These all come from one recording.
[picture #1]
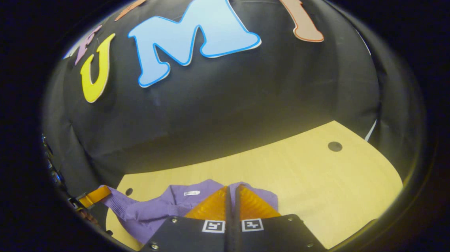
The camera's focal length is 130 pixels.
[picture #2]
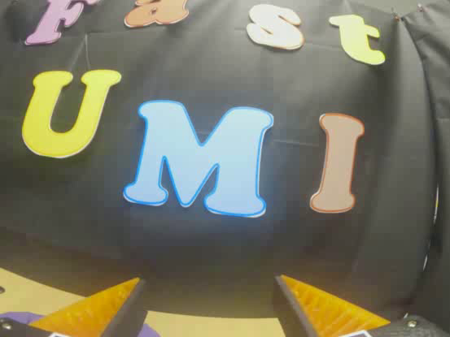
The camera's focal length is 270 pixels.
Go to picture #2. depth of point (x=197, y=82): 67.0 centimetres
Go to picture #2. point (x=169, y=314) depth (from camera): 57.6 centimetres
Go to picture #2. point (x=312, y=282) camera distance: 64.4 centimetres
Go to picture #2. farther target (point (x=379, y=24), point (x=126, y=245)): point (x=379, y=24)
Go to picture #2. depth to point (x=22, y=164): 59.2 centimetres
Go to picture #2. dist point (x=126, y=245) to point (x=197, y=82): 51.6 centimetres
